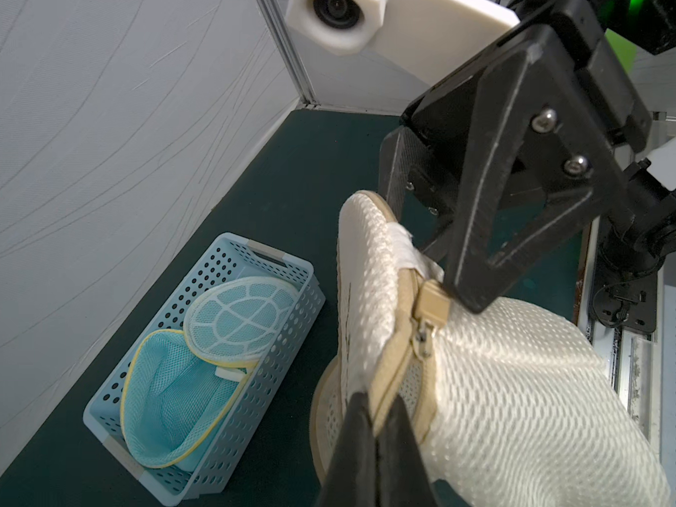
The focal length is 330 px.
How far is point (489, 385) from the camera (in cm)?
11.1
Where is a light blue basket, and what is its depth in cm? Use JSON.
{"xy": [236, 257], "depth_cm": 59.7}
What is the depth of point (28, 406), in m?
0.542
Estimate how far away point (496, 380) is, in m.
0.114
